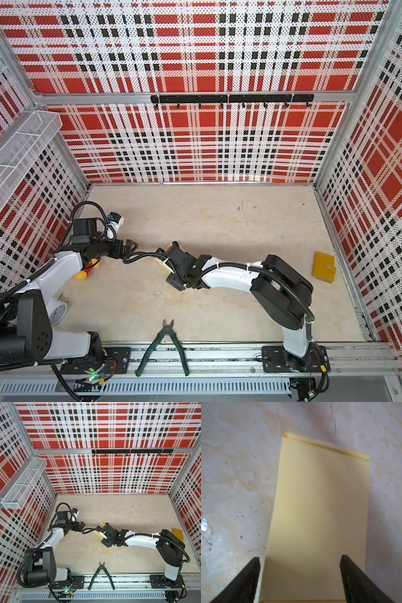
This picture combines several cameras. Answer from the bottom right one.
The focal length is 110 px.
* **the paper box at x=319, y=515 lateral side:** Right.
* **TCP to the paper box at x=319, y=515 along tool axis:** 3 centimeters.
